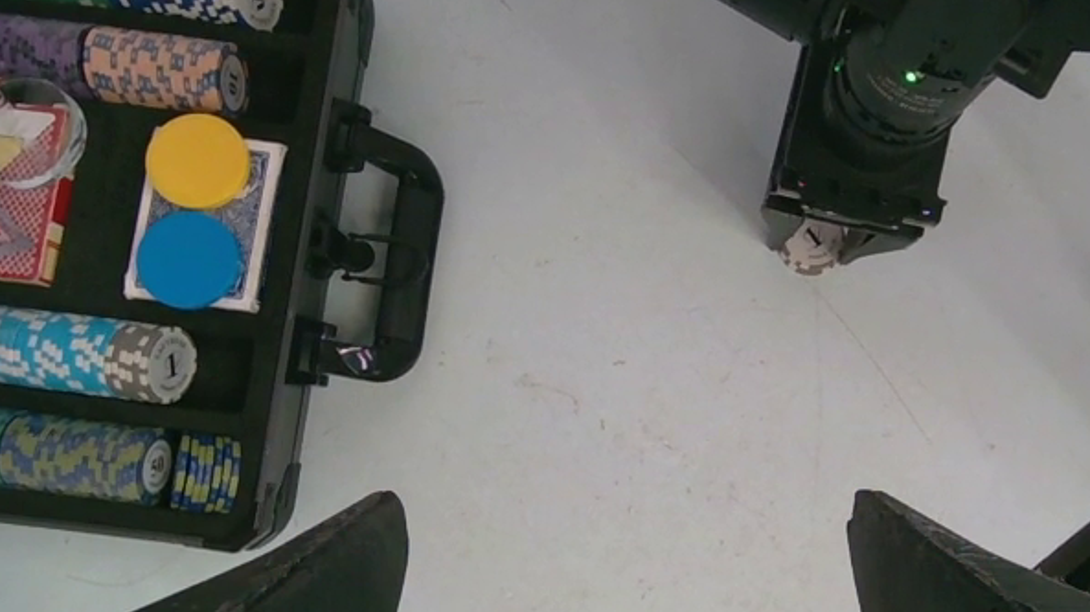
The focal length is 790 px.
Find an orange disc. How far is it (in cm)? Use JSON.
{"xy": [199, 160], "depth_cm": 40.1}
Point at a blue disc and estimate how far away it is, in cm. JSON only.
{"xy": [190, 260], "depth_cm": 39.6}
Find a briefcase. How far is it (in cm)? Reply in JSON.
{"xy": [298, 337], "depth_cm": 40.8}
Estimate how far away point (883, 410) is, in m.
0.470
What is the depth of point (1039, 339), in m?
0.479
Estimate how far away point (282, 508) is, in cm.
42.1
